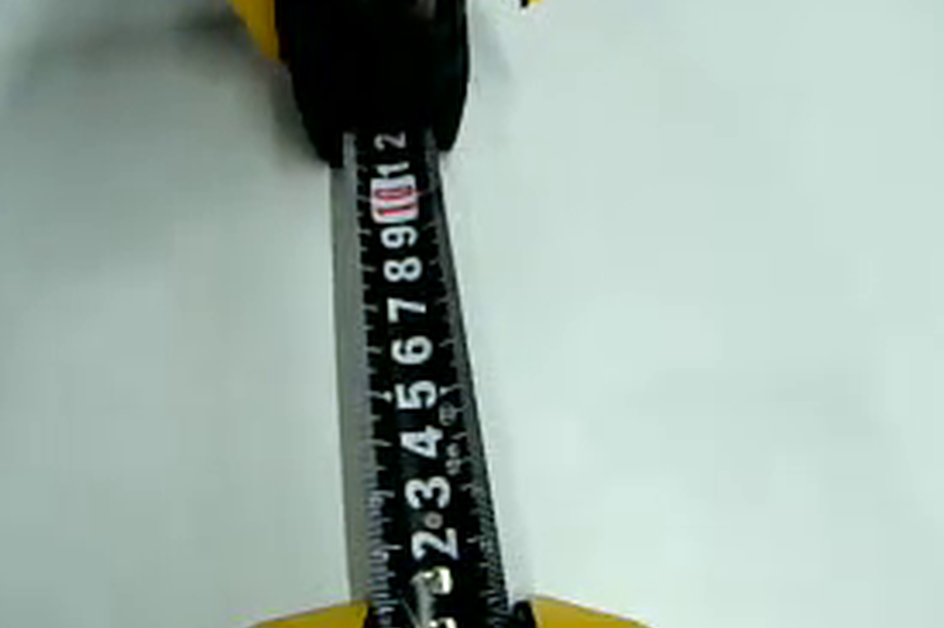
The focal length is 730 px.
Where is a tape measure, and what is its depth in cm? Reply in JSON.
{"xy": [434, 588], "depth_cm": 11.5}
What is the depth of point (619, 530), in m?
0.137
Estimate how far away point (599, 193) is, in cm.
19.3
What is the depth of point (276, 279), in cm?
17.7
